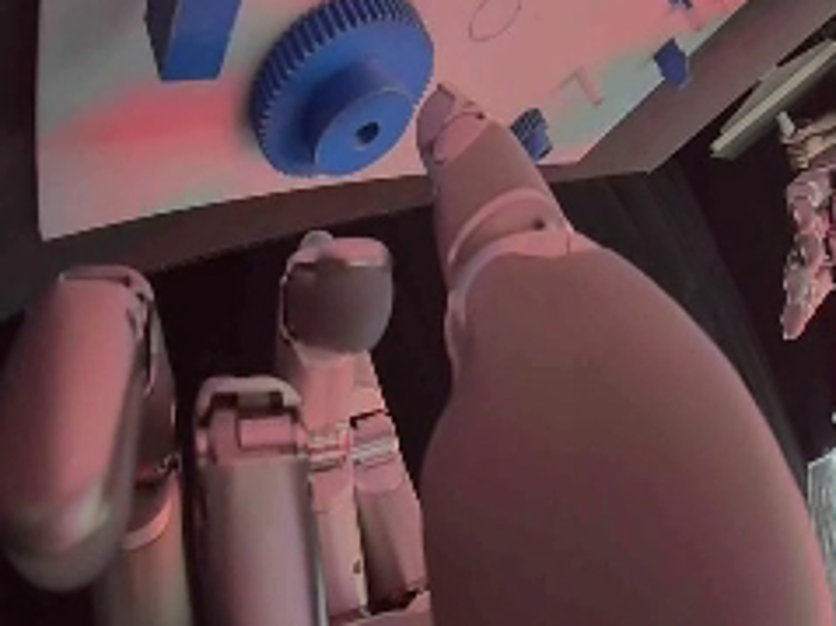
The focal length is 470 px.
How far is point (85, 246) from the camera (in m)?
0.131
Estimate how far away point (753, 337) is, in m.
2.153
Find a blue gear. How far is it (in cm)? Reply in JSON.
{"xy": [348, 78], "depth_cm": 12.4}
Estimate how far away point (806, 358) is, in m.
2.153
